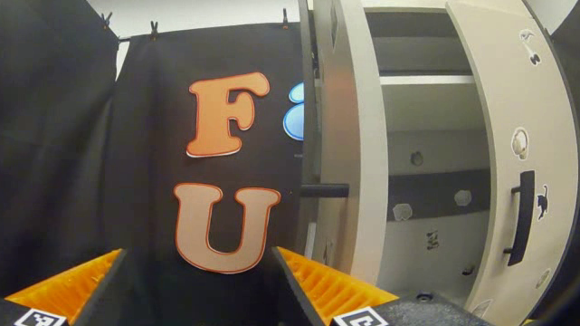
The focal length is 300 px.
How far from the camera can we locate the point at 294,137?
0.828 m

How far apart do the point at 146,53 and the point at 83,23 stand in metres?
0.312

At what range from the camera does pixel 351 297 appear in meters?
0.104

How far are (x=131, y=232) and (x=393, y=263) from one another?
2.237 ft

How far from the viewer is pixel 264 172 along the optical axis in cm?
80.1

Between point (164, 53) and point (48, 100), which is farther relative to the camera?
point (164, 53)

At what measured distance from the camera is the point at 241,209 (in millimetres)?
775

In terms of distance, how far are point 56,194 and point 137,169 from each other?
0.913ft

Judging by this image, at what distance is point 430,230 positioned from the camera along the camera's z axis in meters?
0.608

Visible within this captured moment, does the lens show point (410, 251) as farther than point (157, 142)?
No

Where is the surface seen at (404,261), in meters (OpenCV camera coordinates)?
(0.280, 0.262, 0.603)

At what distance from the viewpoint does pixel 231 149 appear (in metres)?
0.816

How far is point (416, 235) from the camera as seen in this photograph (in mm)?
609

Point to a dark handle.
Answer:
(324, 191)

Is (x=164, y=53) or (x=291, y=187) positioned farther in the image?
(x=164, y=53)

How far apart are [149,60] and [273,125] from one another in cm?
54.2

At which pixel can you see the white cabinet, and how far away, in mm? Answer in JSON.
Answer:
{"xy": [423, 81], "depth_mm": 415}

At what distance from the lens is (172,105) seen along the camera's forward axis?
0.844 m

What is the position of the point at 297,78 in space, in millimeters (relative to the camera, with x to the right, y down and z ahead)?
(31, -298, 880)
